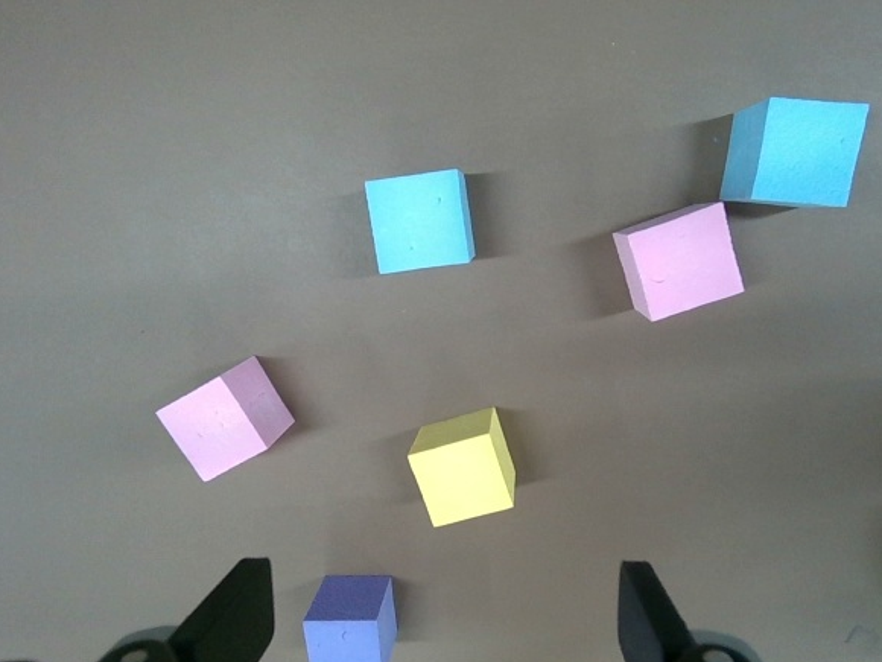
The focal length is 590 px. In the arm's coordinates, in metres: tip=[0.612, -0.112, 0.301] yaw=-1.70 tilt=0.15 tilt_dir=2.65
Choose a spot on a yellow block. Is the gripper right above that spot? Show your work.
Yellow block: at (464, 464)
Where the gripper would land: (489, 363)
Gap right in the picture: about -0.016 m
Gap up in the picture: about -0.062 m
Picture right, in the arm's axes = (cos(yaw), sin(yaw)) = (cos(-1.70), sin(-1.70)) = (-0.129, -0.992)
Picture up, in the arm's axes = (-sin(yaw), cos(yaw)) = (0.992, -0.129)
Move = gap right * picture right + gap up * picture up = -0.016 * (-0.129, -0.992) + (-0.062) * (0.992, -0.129) = (-0.059, 0.024) m
Goal = tip + move = (0.612, -0.112) + (-0.059, 0.024) = (0.553, -0.088) m
Distance to move = sqrt((-0.059)^2 + 0.024^2) = 0.064 m
Lined up (within 0.02 m)? 0.064 >= 0.02, so no
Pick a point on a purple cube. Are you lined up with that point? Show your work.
Purple cube: at (348, 629)
Where the gripper would land: (489, 363)
Gap right in the picture: about -0.112 m
Gap up in the picture: about -0.205 m
Picture right, in the arm's axes = (cos(yaw), sin(yaw)) = (cos(-1.70), sin(-1.70)) = (-0.129, -0.992)
Picture up, in the arm's axes = (-sin(yaw), cos(yaw)) = (0.992, -0.129)
Move = gap right * picture right + gap up * picture up = -0.112 * (-0.129, -0.992) + (-0.205) * (0.992, -0.129) = (-0.189, 0.138) m
Goal = tip + move = (0.612, -0.112) + (-0.189, 0.138) = (0.423, 0.026) m
Distance to move = sqrt((-0.189)^2 + 0.138^2) = 0.234 m
Lined up (within 0.02 m)? 0.234 >= 0.02, so no
